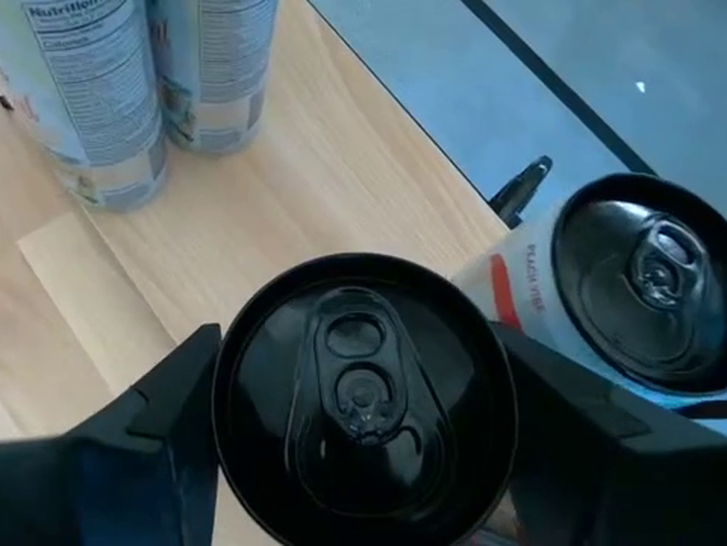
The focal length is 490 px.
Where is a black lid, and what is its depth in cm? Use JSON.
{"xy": [367, 407], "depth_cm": 8.4}
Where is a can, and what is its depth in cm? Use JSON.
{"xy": [64, 47], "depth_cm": 15.1}
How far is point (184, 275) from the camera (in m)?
0.255
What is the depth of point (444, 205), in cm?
29.5
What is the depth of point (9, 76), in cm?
16.4
